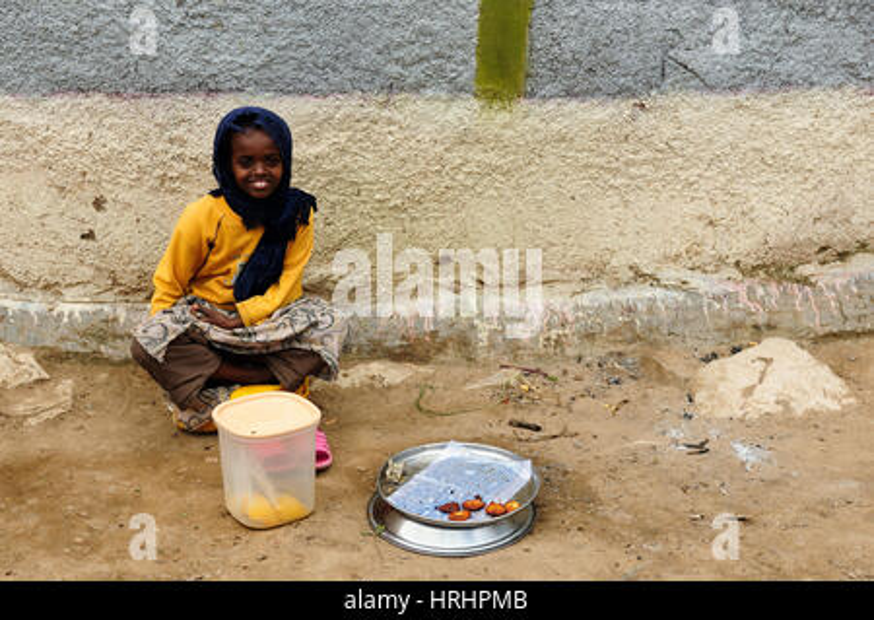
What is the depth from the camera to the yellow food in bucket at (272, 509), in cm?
234.2
